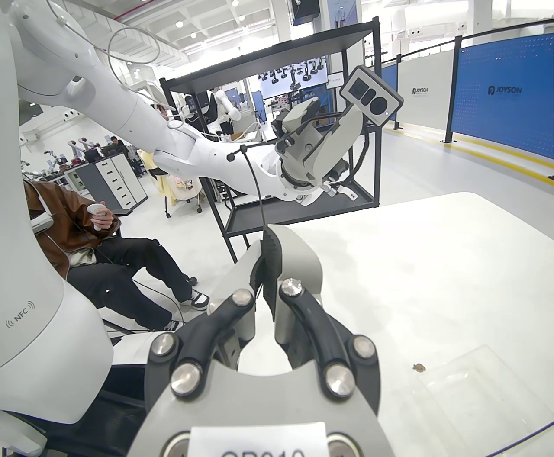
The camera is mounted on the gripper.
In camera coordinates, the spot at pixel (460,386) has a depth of 8.6 inches.
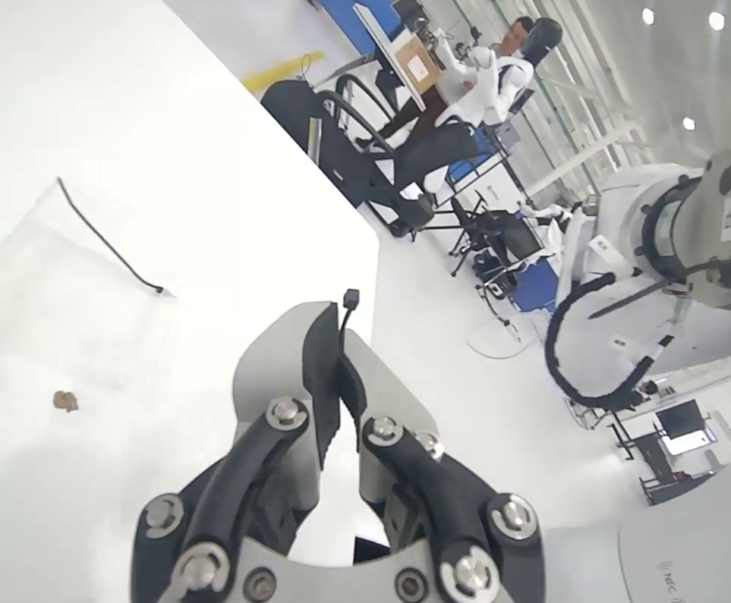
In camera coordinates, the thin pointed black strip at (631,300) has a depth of 9.1 inches.
